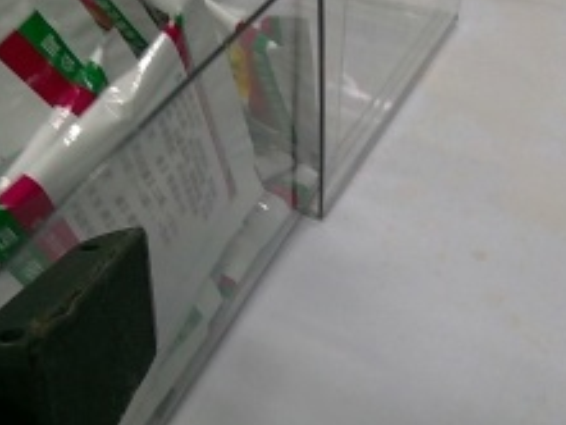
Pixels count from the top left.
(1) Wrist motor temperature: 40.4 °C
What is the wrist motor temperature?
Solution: 40.4 °C
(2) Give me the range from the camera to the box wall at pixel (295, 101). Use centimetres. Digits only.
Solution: 17.8
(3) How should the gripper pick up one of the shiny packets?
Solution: Gently, with a light pinch
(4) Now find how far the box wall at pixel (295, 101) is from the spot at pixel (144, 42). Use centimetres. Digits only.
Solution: 6.1
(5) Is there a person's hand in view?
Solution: No
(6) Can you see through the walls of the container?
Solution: Yes, the container's walls are transparent.
